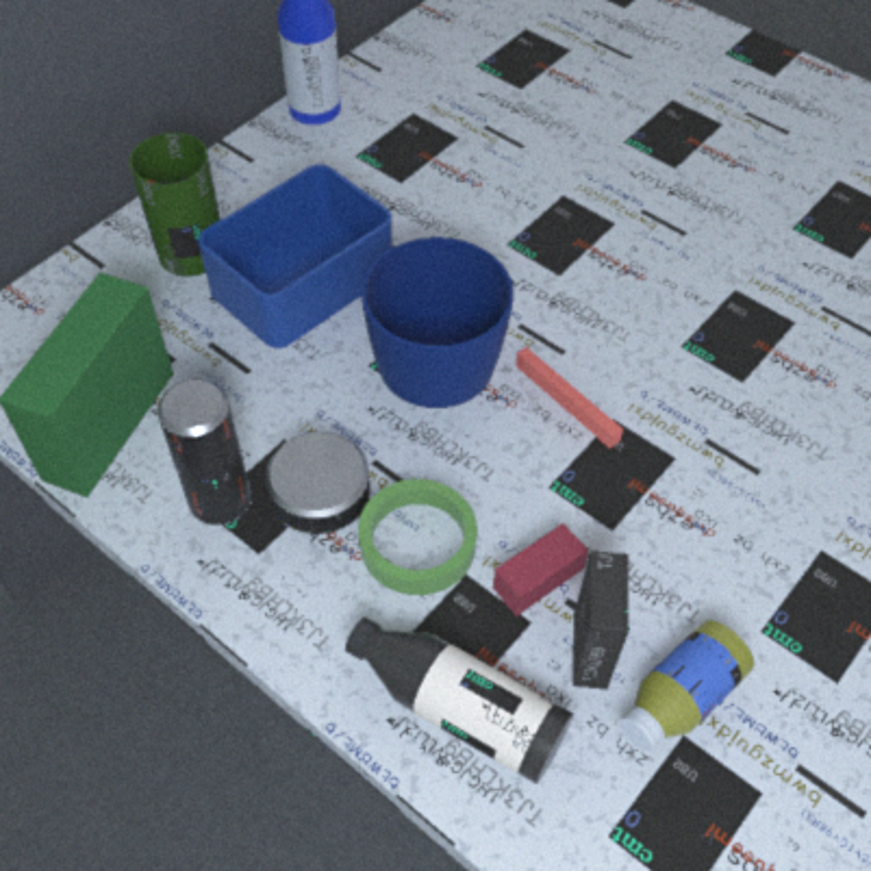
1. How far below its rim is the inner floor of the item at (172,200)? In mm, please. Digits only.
114
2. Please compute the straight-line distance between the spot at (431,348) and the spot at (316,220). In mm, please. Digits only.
288
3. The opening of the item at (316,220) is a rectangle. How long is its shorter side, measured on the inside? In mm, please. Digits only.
104
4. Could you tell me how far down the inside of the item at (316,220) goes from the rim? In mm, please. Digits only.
64
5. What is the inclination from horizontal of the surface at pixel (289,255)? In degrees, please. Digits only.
0
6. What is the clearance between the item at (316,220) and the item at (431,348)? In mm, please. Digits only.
46
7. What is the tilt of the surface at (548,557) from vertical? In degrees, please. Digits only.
90
